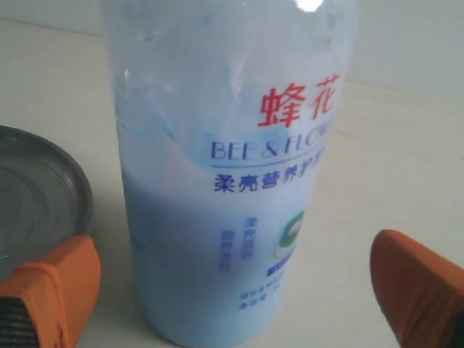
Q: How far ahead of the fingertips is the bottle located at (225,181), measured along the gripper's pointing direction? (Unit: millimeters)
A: 9 mm
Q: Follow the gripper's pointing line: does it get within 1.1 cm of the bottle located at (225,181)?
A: no
